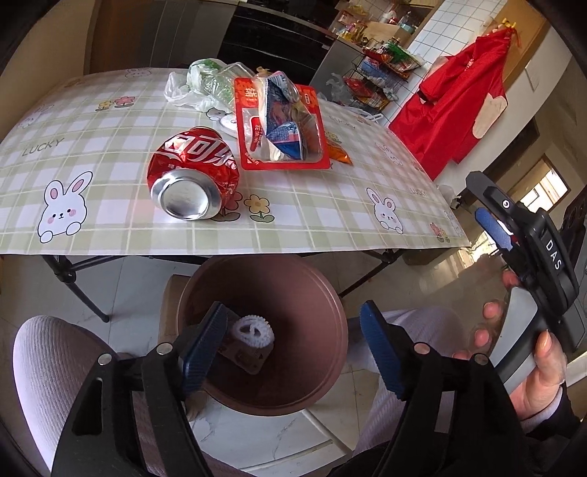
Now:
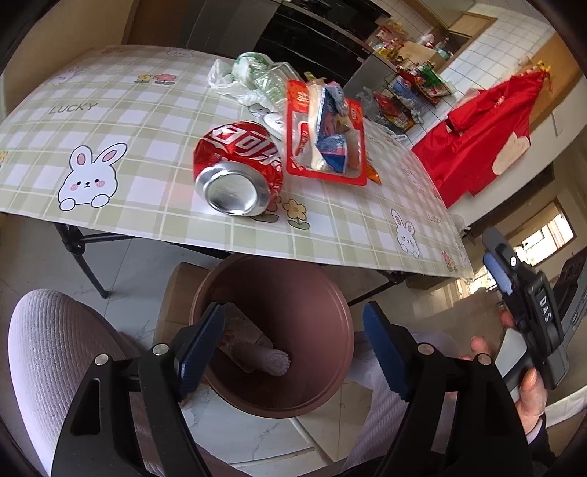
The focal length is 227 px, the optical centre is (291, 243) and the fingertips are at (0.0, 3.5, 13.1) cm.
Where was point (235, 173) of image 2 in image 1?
[183, 179]
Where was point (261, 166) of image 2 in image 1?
[215, 168]
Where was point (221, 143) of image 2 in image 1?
[174, 153]
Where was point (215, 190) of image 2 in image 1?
[170, 199]
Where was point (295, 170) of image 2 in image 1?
[251, 165]
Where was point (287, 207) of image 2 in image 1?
[249, 202]
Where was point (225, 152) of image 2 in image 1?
[179, 161]
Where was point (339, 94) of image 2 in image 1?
[284, 81]
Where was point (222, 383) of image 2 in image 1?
[220, 391]
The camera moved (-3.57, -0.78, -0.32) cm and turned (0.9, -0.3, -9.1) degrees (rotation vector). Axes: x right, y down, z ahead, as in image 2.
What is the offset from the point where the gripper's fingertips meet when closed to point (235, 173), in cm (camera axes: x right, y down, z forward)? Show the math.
Match in image 1: (183, 179)
Lens distortion: too large to triangulate
Depth by eye ~ 17.4 cm
Right of the camera ~ -4.6 cm
Down from the camera ~ -5.8 cm
Offset = (right, down, depth) - fingertips = (-4.6, -5.8, 17.4) - (0.0, 3.5, 13.1) = (-4.6, -9.3, 4.3) cm
If I closed now, would that point be between the fingertips? no
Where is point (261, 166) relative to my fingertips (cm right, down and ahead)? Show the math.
Match in image 1: (215, 168)
Lens distortion: too large to triangulate
Depth by eye ~ 23.3 cm
Right of the camera ~ -3.3 cm
Down from the camera ~ -8.3 cm
Offset = (right, down, depth) - fingertips = (-3.3, -8.3, 23.3) - (0.0, 3.5, 13.1) = (-3.3, -11.8, 10.2) cm
If I closed now, would that point be between the fingertips? no
